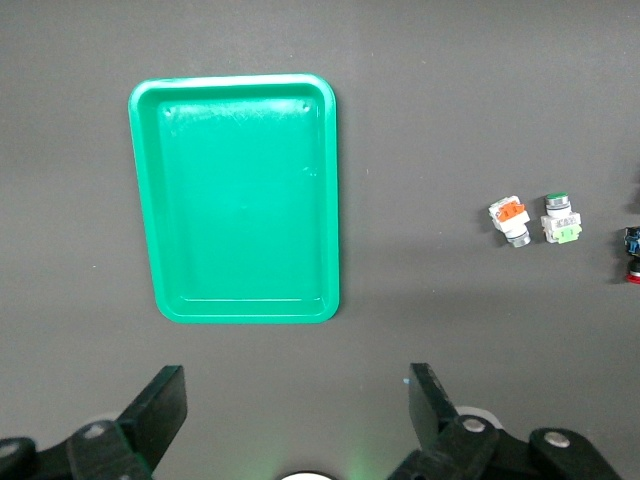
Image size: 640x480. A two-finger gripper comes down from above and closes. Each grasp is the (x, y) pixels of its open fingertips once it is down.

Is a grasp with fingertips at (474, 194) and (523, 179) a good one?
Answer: No

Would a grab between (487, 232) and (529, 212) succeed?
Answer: Yes

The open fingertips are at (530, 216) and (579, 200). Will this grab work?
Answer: Yes

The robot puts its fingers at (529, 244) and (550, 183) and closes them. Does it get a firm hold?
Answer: No

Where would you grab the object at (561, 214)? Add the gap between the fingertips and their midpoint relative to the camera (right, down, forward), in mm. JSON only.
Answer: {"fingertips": [[545, 246], [564, 186]], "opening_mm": 84, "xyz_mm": [311, -37, 517]}

